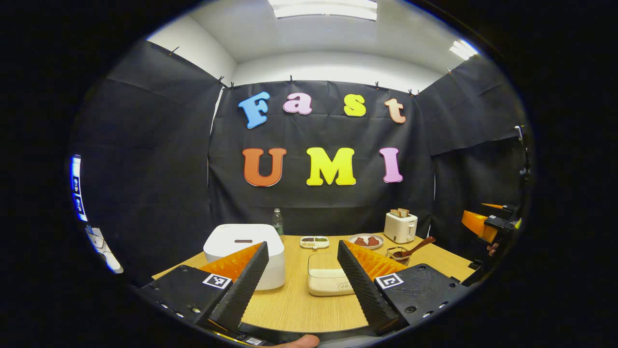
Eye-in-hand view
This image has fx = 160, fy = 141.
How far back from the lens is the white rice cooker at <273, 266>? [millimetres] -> 311 millimetres.
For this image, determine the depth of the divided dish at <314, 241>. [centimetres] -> 74.3 centimetres.
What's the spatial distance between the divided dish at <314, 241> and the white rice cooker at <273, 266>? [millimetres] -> 468 millimetres.
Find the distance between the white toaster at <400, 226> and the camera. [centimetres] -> 60.6 centimetres.
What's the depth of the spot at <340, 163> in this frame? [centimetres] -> 100.6 centimetres.
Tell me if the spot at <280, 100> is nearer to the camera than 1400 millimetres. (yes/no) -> Yes.
